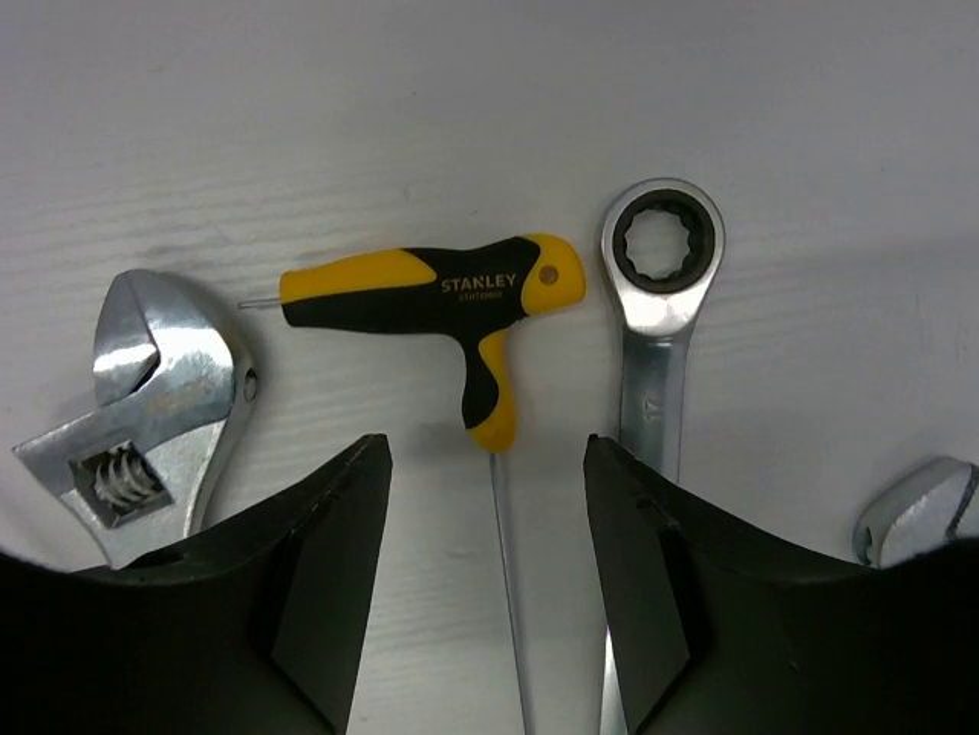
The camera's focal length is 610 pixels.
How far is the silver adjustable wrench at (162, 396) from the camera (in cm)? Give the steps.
True span ~ 7.0 cm
Edges: (86, 527), (213, 310)
Span in the image = sqrt((213 - 86)**2 + (527 - 310)**2) = 251 px
Depth = focal length * true span / span in the image = 610 * 7.0 / 251 = 17.0 cm
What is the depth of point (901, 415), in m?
0.165
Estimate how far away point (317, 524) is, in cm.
9.0
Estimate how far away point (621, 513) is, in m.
0.105
